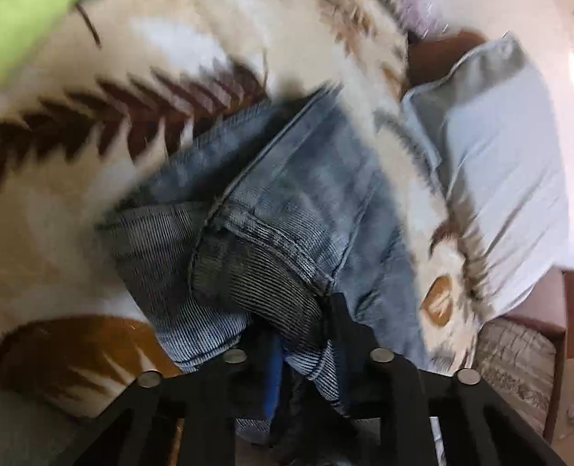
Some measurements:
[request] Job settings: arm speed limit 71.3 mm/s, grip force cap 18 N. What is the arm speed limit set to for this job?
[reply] The arm speed limit for this job is 71.3 mm/s.
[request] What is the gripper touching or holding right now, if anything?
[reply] The gripper's fingers are at the edge of the dark blue-grey denim fabric and appear to be touching it.
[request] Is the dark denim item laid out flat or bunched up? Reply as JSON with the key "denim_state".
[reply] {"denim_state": "bunched up"}
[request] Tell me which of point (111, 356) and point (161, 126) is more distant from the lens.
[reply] point (161, 126)
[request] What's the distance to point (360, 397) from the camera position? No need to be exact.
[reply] 66 mm
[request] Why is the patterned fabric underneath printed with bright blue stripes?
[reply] It isn't; it has brown leaf shapes on cream.
